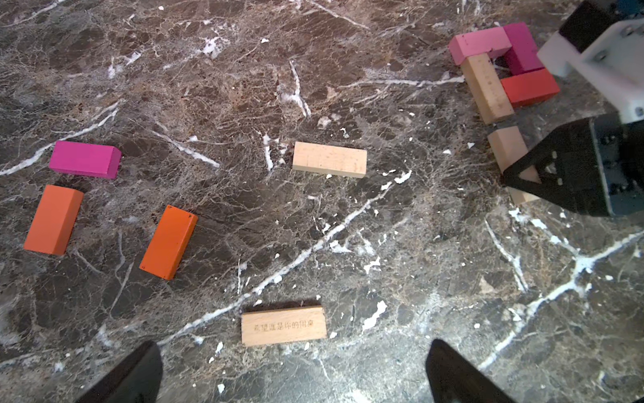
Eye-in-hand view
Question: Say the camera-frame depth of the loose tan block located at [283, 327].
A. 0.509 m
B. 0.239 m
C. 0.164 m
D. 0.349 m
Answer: B.

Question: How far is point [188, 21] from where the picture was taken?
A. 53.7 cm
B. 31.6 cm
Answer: B.

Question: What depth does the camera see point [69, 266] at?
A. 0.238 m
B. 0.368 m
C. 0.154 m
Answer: A.

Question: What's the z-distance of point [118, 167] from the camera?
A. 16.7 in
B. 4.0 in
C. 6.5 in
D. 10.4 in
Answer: D.

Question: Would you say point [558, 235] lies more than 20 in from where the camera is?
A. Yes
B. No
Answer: B.

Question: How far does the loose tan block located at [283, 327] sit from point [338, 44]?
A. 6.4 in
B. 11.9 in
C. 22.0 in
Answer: B.

